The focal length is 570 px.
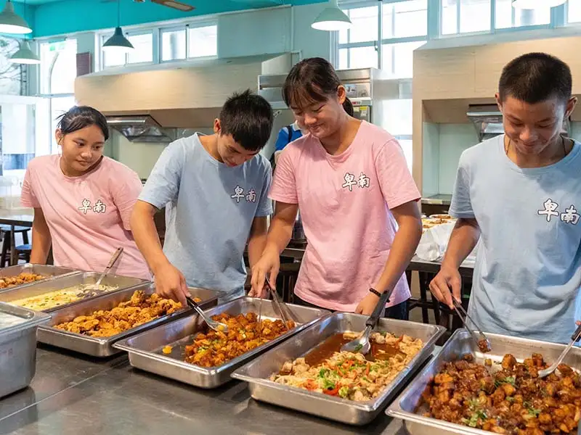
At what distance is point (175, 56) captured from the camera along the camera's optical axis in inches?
330

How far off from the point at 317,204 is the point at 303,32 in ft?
17.9

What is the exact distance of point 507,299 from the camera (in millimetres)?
1645

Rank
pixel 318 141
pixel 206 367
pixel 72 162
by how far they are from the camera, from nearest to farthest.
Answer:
pixel 206 367, pixel 318 141, pixel 72 162

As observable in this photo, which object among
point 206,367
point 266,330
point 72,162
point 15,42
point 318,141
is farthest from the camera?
point 15,42

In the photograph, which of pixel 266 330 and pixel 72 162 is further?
pixel 72 162

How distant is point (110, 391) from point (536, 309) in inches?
45.9

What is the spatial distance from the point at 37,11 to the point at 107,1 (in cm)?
181

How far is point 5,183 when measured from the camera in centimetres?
880

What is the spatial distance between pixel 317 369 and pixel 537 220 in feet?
2.42

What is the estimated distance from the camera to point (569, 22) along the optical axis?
18.4ft

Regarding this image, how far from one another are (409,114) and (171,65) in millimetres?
3263

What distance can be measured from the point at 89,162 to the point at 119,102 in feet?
18.8

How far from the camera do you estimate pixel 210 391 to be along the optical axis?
1.33 m

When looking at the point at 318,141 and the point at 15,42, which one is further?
the point at 15,42

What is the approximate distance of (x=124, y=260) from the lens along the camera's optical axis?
95.0 inches

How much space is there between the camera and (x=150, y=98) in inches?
294

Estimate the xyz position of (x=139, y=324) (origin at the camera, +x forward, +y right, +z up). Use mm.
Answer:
(1690, -450, -318)

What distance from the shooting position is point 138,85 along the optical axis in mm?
7531

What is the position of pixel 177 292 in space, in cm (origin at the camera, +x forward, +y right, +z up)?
(173, -34, -23)

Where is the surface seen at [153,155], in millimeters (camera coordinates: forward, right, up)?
(8391, -2019, 916)

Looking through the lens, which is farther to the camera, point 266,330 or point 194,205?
point 194,205

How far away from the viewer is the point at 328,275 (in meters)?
1.92
